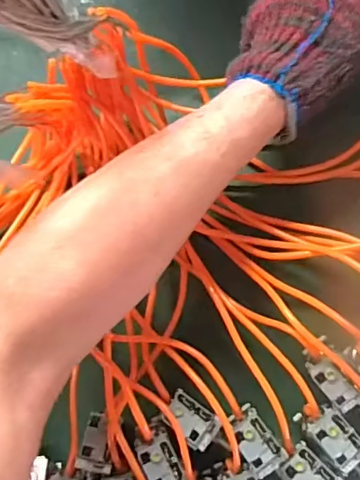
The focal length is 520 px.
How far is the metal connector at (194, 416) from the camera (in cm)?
35.3
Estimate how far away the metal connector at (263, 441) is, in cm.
34.6
